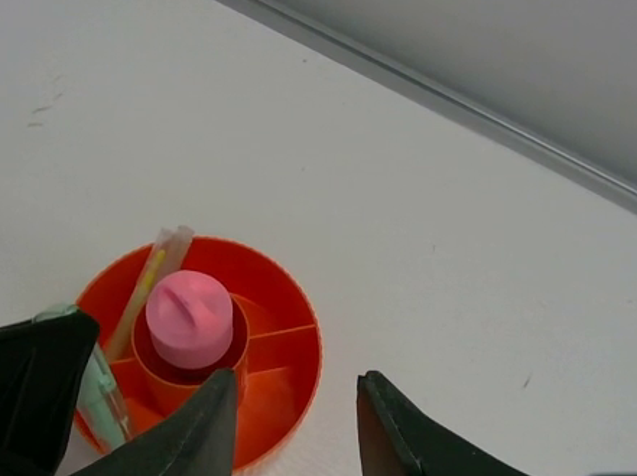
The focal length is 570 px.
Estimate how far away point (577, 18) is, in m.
0.487
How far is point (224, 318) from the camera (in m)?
0.273
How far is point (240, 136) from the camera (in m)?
0.515
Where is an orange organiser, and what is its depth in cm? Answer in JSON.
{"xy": [275, 351], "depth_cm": 35.3}
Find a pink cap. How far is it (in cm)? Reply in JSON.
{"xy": [188, 307], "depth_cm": 26.4}
